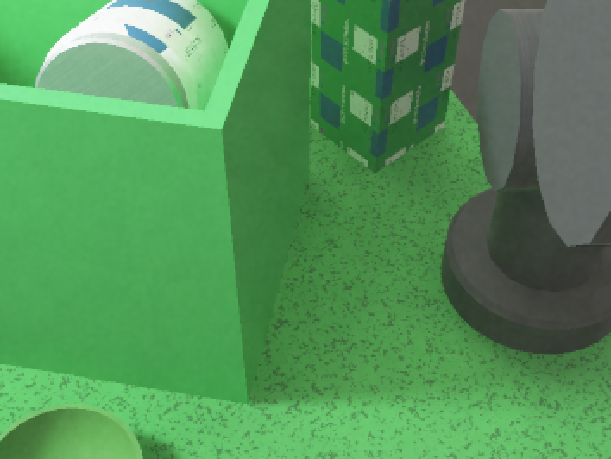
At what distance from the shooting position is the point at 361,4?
1.882 feet

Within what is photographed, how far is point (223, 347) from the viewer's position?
0.490 m

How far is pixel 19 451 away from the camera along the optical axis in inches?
19.42

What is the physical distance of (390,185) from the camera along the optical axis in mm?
654

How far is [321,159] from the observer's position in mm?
672

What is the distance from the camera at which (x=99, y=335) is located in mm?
505

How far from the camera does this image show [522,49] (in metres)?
0.435

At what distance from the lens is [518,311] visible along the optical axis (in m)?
0.535

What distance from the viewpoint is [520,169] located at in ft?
1.476
